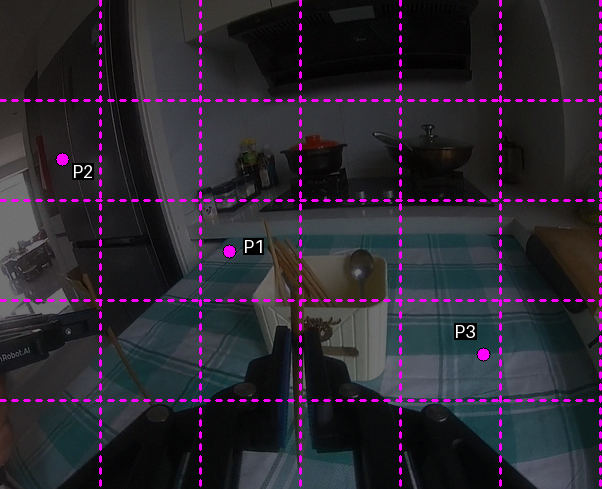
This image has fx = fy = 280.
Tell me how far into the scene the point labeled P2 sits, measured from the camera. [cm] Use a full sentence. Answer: The depth of the point labeled P2 is 99.8 cm.
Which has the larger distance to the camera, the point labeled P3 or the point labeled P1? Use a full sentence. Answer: From the camera's viewpoint, the farther of the point labeled P3 and the point labeled P1 is the point labeled P1.
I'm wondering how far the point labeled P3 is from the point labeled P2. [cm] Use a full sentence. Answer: Taking depth into account, the point labeled P2 and the point labeled P3 are 172.6 cm apart.
